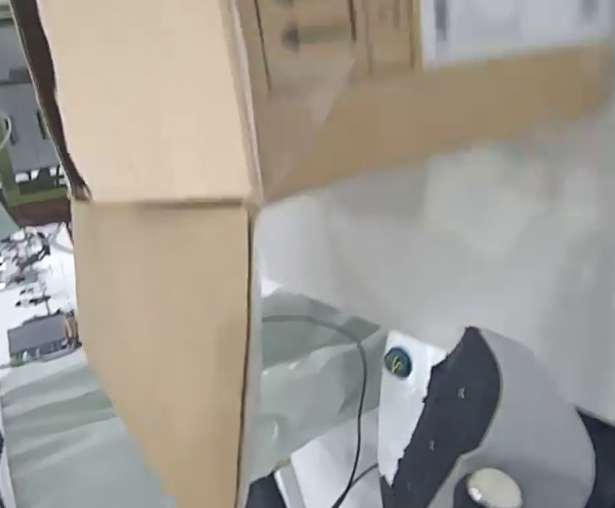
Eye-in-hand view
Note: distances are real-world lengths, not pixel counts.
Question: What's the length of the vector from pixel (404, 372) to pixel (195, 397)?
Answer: 581 mm

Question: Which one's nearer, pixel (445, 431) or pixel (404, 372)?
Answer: pixel (445, 431)

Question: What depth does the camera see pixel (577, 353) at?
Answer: 244 mm

